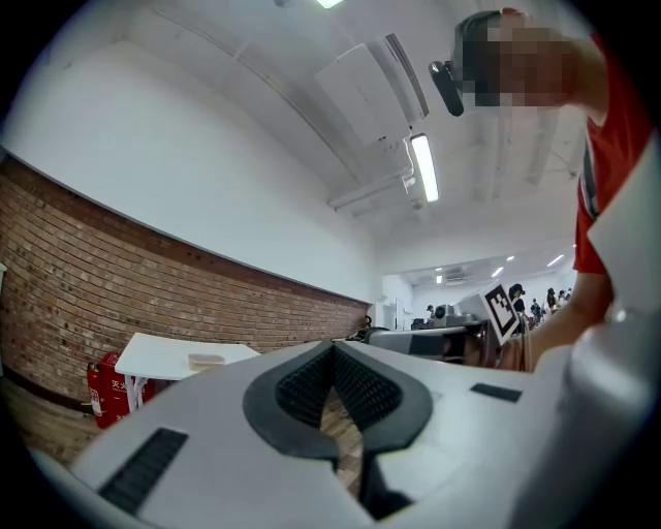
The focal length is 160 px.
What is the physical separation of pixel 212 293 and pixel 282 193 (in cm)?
132.8

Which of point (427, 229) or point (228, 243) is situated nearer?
point (228, 243)

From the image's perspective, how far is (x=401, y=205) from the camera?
296.7 centimetres

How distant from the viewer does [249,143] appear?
1382 mm

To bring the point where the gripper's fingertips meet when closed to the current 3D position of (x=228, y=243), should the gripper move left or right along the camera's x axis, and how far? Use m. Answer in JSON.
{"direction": "left", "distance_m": 0.876}

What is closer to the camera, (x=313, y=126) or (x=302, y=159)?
(x=313, y=126)

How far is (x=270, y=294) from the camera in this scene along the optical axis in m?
1.590

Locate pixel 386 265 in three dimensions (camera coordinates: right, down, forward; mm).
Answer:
(1297, 2, 3527)

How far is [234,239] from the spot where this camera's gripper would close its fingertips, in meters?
1.431

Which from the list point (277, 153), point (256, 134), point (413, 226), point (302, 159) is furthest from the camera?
point (413, 226)

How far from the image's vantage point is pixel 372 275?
355.4 cm

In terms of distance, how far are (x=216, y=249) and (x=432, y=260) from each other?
11.684 ft

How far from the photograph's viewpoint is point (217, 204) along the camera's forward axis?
1.113 meters

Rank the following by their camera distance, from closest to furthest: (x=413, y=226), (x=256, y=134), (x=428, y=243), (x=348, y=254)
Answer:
1. (x=256, y=134)
2. (x=348, y=254)
3. (x=428, y=243)
4. (x=413, y=226)

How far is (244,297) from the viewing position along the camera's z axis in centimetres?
135.7

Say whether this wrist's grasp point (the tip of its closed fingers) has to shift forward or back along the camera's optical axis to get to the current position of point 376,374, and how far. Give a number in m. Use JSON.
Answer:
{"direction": "back", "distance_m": 0.045}

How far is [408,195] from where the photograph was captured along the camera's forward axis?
256.8cm

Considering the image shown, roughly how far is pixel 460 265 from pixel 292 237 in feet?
10.498

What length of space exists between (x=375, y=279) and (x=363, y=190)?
81.56 inches

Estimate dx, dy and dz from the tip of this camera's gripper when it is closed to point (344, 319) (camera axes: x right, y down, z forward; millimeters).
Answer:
(223, 909, 2530)

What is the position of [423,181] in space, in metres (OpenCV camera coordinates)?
(1.361, -1.231, 1.938)

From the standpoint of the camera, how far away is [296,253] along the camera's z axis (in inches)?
71.14

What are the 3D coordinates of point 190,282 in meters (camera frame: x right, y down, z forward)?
(-1.115, 0.140, 0.988)

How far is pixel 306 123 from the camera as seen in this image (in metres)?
1.582

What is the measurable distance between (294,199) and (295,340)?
1760 millimetres

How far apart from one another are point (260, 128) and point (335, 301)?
2.705m

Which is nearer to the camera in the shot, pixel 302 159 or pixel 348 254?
pixel 302 159
